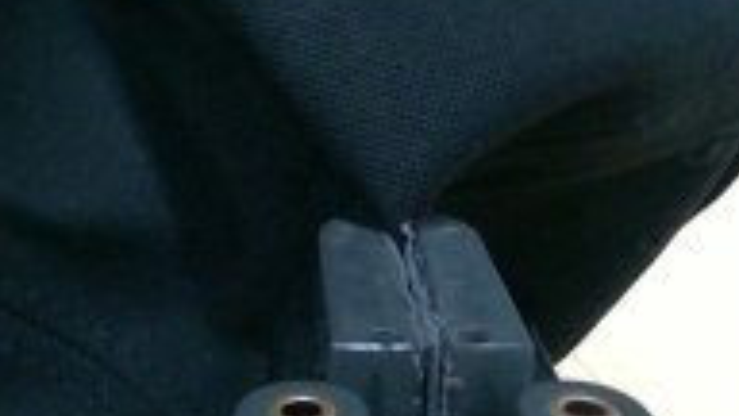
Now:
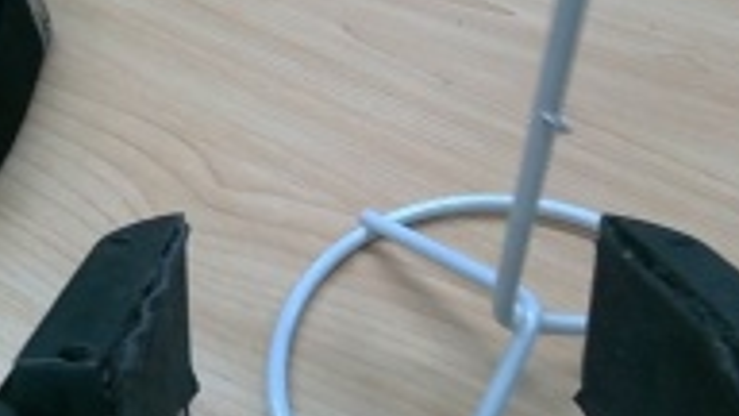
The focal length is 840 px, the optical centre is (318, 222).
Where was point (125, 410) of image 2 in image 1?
on the gripper
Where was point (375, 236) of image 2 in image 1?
out of view
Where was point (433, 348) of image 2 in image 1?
out of view
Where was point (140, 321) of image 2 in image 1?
on the gripper
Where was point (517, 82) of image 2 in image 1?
out of view
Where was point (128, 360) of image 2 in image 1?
on the gripper
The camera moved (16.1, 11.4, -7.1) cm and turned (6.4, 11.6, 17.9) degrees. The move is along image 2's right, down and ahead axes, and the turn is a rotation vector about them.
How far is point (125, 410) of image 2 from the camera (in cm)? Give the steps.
In image 1: it moves with the camera, so can't triangulate
Depth by eye ≈ 7.3 cm
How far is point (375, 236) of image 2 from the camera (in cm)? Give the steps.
In image 1: out of view, so can't triangulate
Depth by eye ≈ 26.3 cm
